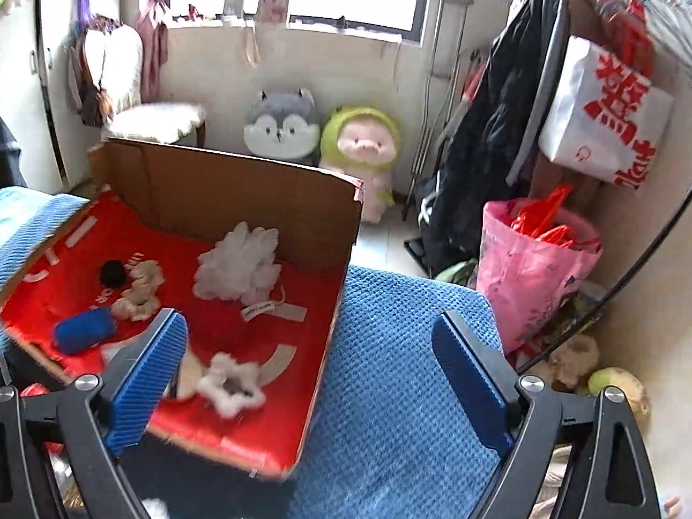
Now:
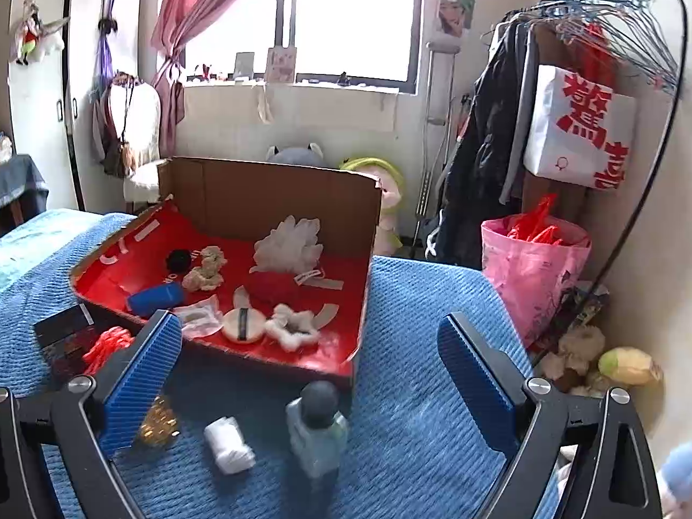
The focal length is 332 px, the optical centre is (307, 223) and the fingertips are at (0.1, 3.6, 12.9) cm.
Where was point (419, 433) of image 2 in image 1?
out of view
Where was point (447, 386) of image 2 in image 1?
[413, 470]
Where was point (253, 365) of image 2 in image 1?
[177, 449]
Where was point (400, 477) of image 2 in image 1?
out of view
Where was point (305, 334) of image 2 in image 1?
[247, 397]
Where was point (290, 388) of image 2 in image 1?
[224, 469]
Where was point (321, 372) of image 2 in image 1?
[251, 469]
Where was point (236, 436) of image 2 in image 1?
out of view
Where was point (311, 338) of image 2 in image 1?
[253, 403]
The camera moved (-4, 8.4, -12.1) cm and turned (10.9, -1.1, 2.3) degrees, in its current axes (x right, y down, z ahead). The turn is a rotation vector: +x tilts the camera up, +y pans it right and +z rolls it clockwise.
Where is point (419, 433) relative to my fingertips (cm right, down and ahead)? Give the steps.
Same point in image 1: out of view, so can't triangulate
Depth by eye ≈ 25.2 cm
Right of the camera ≈ 10.6 cm
Down from the camera ≈ 19.7 cm
Offset = (right, down, depth) − fingertips = (10.6, 19.7, 25.2) − (0.1, 3.6, 12.9) = (10.5, 16.1, 12.3) cm
Between the fingers? no
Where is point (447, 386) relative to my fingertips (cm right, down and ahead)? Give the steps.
Same point in image 1: (413, 470)
Lens distortion: too large to triangulate
Depth by eye ≈ 30.1 cm
Right of the camera ≈ 15.0 cm
Down from the camera ≈ 17.5 cm
Offset = (right, down, depth) − fingertips = (15.0, 17.5, 30.1) − (0.1, 3.6, 12.9) = (14.9, 13.9, 17.2) cm
Between the fingers? no
